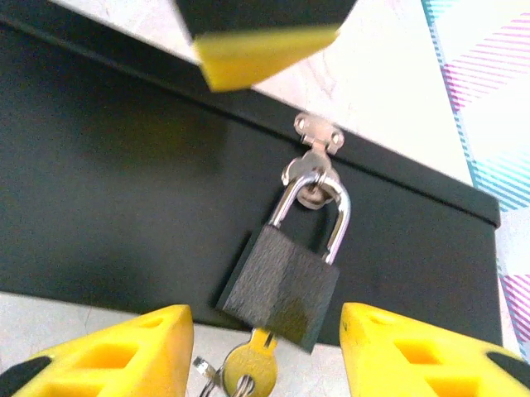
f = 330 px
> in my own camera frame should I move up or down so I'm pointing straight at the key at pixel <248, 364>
down
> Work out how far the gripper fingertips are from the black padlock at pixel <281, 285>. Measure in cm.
1.9cm
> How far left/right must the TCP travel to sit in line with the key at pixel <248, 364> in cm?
0.5cm to the left
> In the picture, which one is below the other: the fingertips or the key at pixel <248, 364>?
the key at pixel <248, 364>
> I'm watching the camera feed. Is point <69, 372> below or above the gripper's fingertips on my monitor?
below
